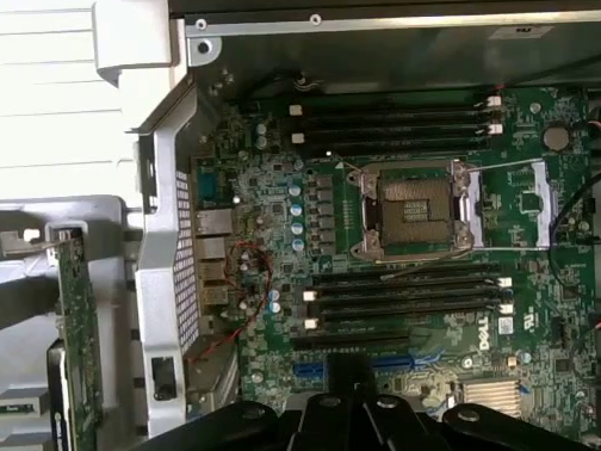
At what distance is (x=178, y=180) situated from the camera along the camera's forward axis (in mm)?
228

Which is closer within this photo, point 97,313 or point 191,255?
point 191,255

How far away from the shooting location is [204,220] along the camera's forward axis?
1.078 ft

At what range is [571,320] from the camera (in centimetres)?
36.6

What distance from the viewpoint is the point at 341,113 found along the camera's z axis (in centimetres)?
35.6

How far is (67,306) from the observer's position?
29.5 centimetres

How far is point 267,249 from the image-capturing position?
359mm

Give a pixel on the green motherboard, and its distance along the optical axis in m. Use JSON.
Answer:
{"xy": [525, 339], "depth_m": 0.366}

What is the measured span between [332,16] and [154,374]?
6.97 inches

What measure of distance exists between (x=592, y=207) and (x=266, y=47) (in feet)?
0.946

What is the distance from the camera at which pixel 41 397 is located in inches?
13.66

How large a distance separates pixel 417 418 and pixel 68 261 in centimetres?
26.7

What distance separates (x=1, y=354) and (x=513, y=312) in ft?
1.321

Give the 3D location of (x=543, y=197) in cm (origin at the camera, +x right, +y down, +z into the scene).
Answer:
(19.0, -2.2, 36.3)

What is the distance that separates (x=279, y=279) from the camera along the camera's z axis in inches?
14.17

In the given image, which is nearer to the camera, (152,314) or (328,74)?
(152,314)

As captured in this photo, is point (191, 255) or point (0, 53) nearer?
point (191, 255)

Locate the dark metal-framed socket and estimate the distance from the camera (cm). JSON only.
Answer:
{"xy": [415, 211], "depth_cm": 35.7}

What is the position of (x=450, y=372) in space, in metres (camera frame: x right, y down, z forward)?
(0.118, 0.116, 0.364)
